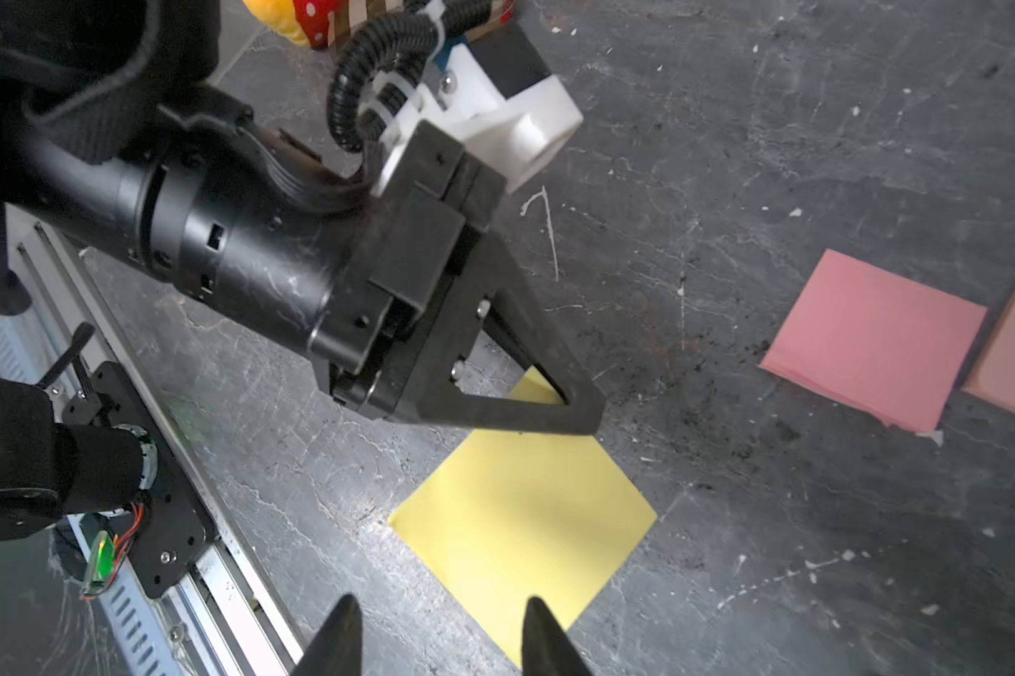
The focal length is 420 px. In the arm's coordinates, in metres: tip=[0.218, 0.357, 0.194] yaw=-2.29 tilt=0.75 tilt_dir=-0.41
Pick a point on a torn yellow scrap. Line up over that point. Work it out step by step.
Torn yellow scrap: pixel (528, 519)
Going straight down, the gripper lands at: (491, 571)
Offset right in the image ≈ 0.013 m
Offset up in the image ≈ 0.017 m
Image right, in the arm's axes = (cos(yaw), sin(yaw)) = (cos(-2.29), sin(-2.29)) = (-0.659, -0.752)
Image up, in the arm's axes = (-sin(yaw), cos(yaw)) = (0.752, -0.659)
Move = offset right × image right + offset up × image up = 0.013 × (-0.659, -0.752) + 0.017 × (0.752, -0.659) = (0.004, -0.021) m
Goal = tip + move = (0.218, 0.357) + (0.004, -0.021) = (0.222, 0.336) m
Distance to move = √(0.004² + (-0.021)²) = 0.021 m
Lined up to begin with (within 0.02 m)? 0.021 ≥ 0.02, so no
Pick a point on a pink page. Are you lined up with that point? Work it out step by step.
Pink page: pixel (874, 339)
Going straight down, the gripper lands at: (491, 571)
Offset right in the image ≈ 0.194 m
Offset up in the image ≈ 0.102 m
Image right, in the arm's axes = (cos(yaw), sin(yaw)) = (cos(-2.29), sin(-2.29)) = (-0.659, -0.752)
Image up, in the arm's axes = (-sin(yaw), cos(yaw)) = (0.752, -0.659)
Move = offset right × image right + offset up × image up = 0.194 × (-0.659, -0.752) + 0.102 × (0.752, -0.659) = (-0.051, -0.213) m
Goal = tip + move = (0.218, 0.357) + (-0.051, -0.213) = (0.167, 0.144) m
Distance to move = √((-0.051)² + (-0.213)²) = 0.219 m
Lined up (within 0.02 m)? 0.219 ≥ 0.02, so no
